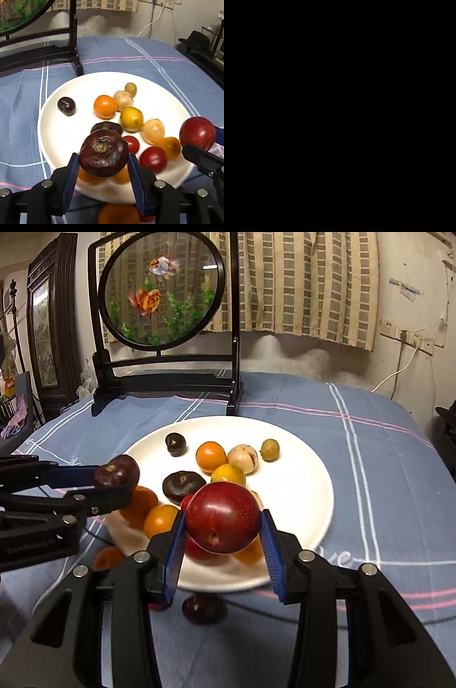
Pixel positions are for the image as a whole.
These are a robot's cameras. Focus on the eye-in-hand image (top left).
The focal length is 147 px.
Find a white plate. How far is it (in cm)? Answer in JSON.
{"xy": [162, 91], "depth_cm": 27.9}
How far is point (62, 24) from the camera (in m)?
0.800
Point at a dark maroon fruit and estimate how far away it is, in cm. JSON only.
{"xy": [103, 155], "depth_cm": 11.0}
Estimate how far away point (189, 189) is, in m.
0.171
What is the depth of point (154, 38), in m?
1.024
